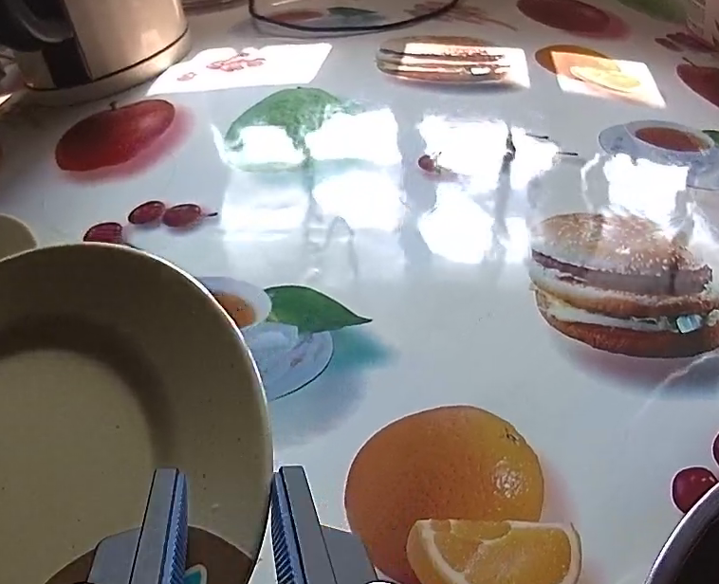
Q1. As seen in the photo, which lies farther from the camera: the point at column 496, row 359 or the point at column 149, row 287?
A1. the point at column 496, row 359

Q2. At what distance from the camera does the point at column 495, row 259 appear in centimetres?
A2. 24.4cm

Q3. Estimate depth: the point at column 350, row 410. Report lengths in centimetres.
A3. 19.8cm

